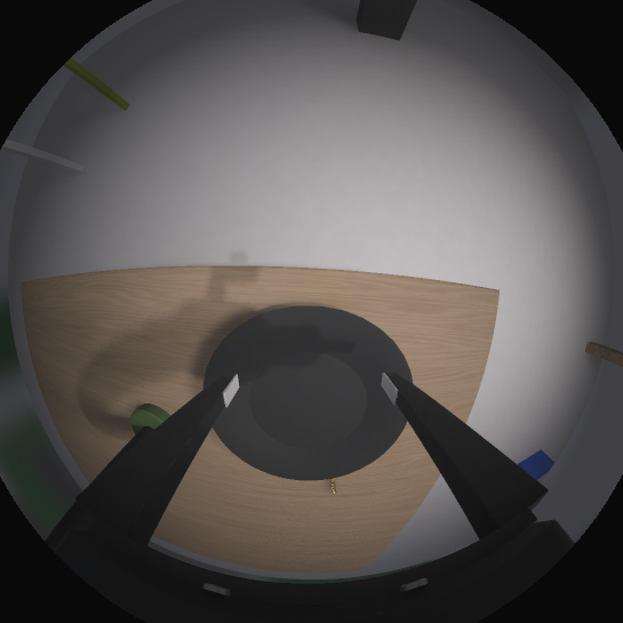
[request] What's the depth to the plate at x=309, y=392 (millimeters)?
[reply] 205 mm
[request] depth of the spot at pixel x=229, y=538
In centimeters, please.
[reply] 28.2 cm
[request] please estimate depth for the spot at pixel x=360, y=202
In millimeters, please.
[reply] 816 mm
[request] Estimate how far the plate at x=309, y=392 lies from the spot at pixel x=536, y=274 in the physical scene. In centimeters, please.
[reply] 162.9 cm
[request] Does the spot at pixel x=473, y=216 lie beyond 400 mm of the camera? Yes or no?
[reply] Yes
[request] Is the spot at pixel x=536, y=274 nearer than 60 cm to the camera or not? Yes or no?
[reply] No
